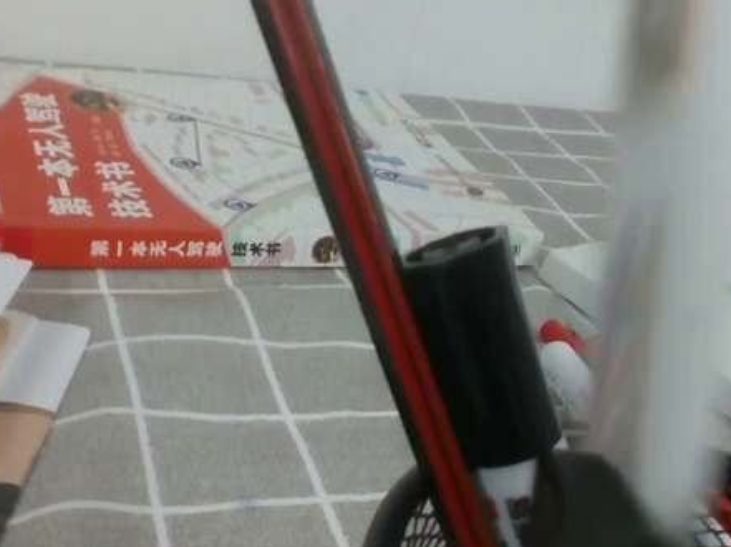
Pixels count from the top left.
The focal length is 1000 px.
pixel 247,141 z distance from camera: 0.466 m.
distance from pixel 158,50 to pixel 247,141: 0.145 m.
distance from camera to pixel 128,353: 0.322 m.
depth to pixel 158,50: 0.578 m.
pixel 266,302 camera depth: 0.371 m.
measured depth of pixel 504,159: 0.564 m.
